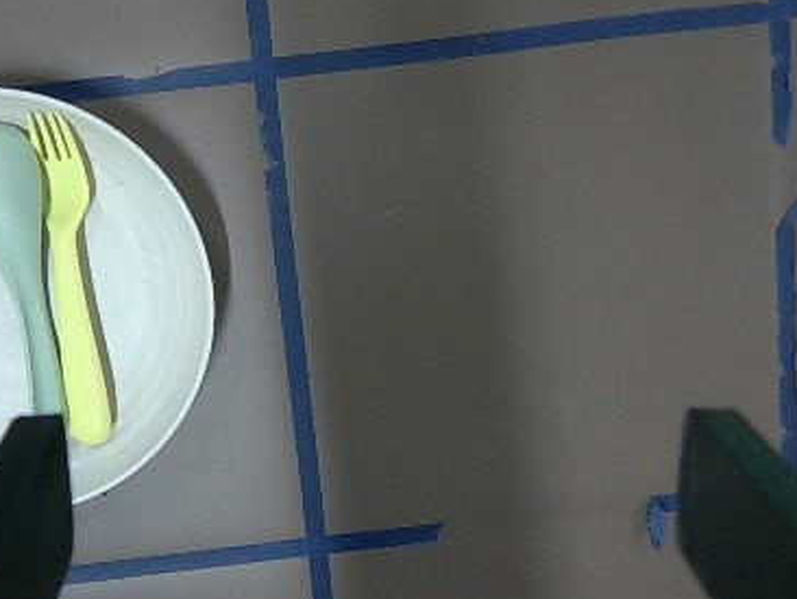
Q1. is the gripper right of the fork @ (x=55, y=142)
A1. Yes.

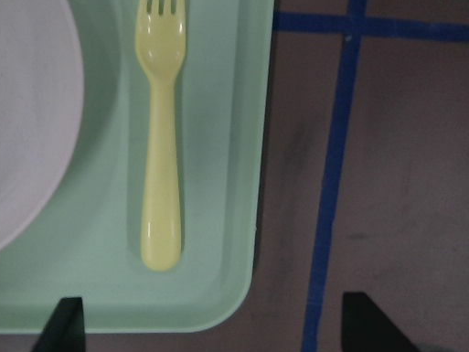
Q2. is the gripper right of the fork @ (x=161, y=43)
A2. Yes.

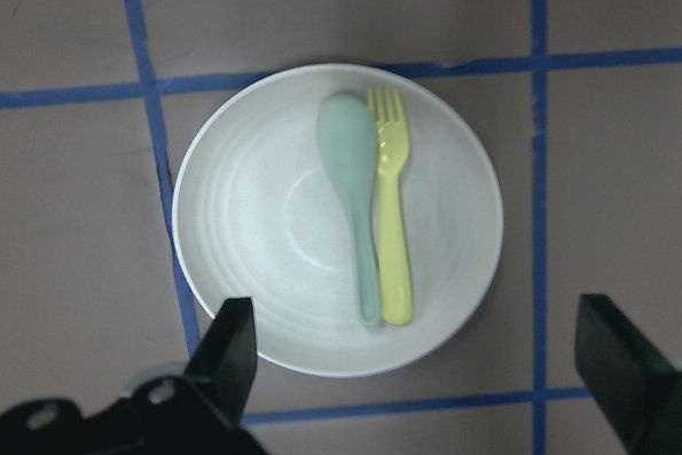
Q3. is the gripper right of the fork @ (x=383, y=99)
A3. Yes.

